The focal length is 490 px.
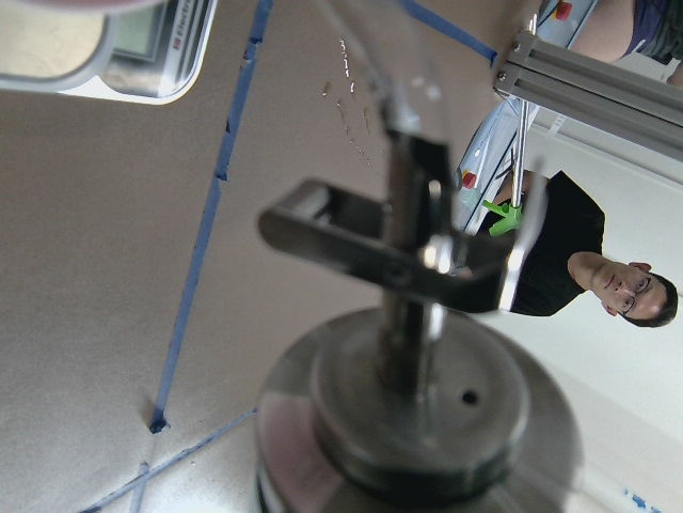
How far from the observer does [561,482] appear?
0.431ft

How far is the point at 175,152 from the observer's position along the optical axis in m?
0.260

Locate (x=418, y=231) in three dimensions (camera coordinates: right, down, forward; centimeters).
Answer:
(2.0, -0.6, 13.0)

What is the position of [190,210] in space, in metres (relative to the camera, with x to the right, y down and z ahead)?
(-0.090, -0.026, 0.290)

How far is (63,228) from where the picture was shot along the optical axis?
23.1 centimetres

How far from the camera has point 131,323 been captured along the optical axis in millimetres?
300

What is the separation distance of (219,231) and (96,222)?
0.289ft

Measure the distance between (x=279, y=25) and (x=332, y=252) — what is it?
7.52 inches

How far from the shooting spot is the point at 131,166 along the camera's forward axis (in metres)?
0.243

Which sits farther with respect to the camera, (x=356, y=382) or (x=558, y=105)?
(x=558, y=105)

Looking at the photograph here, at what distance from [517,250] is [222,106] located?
0.192m

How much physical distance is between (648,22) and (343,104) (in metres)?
1.267

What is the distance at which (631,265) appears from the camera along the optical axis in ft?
5.393

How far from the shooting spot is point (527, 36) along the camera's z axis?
533 mm

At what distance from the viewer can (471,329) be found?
165mm

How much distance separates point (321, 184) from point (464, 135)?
471 millimetres

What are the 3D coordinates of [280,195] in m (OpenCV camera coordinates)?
(-0.045, -0.043, 0.354)

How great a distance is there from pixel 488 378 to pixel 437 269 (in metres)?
0.045

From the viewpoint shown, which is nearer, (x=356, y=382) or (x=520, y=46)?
(x=356, y=382)

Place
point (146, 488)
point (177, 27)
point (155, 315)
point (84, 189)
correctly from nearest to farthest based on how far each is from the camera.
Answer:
point (177, 27)
point (84, 189)
point (155, 315)
point (146, 488)

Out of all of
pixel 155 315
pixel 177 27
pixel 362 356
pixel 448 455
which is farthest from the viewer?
pixel 155 315

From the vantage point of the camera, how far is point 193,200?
289 millimetres

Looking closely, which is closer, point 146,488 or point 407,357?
point 407,357
